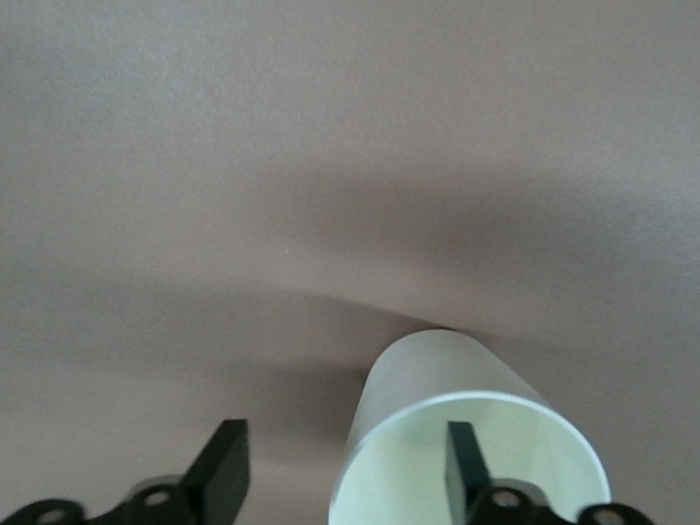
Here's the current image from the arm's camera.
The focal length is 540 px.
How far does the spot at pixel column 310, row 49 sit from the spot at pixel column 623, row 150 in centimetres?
About 12.6 centimeters.

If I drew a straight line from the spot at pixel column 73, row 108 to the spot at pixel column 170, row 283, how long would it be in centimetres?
About 7.3 centimeters.

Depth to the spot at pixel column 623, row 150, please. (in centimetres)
About 20.5 centimeters.

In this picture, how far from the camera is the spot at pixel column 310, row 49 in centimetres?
About 19.9 centimeters.

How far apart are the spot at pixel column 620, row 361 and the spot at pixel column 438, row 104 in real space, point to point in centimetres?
About 13.2 centimeters.

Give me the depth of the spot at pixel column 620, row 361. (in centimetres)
About 22.4 centimeters.

